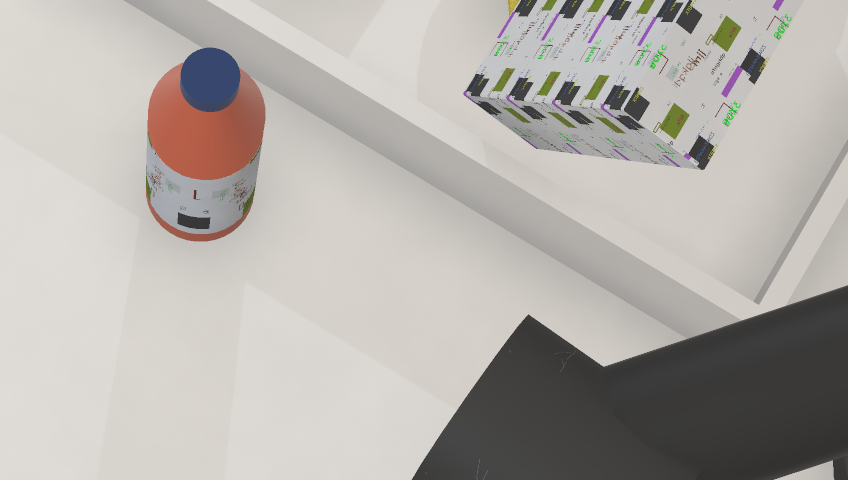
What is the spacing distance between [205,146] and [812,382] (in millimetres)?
376

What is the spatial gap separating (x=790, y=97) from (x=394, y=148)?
9.41 inches

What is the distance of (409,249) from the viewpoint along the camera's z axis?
1.614 metres

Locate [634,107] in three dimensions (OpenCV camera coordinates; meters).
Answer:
(0.104, -0.066, 1.413)

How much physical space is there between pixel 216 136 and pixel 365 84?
129 mm

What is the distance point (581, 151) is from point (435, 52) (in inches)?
5.70

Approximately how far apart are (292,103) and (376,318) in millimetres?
135

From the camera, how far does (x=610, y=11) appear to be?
1485mm

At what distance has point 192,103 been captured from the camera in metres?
1.435

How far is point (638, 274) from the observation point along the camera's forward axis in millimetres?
1569

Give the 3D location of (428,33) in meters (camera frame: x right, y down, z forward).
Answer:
(0.003, -0.120, 1.650)

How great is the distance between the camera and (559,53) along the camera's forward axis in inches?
59.27

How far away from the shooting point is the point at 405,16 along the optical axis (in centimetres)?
165.2

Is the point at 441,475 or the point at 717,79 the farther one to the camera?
the point at 717,79

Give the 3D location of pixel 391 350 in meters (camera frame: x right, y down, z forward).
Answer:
(-0.018, 0.062, 1.596)

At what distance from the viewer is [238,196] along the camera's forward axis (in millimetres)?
1545

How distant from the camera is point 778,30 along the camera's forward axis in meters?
1.445

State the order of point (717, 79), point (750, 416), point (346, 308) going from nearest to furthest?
point (750, 416)
point (717, 79)
point (346, 308)

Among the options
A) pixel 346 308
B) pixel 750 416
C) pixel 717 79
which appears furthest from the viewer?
pixel 346 308

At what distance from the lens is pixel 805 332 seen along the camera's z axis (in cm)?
125.1

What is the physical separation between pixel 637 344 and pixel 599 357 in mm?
23

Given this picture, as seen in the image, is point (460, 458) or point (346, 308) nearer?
point (460, 458)

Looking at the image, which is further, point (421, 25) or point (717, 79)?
point (421, 25)
